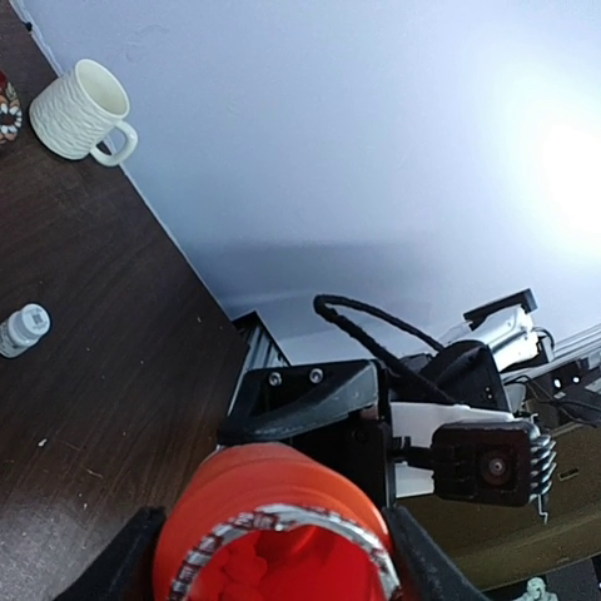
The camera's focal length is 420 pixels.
Along where the gripper points, the separation between its tips and the small white bottle is 18cm.
To bring the tool in line with the small white bottle, nudge it left.
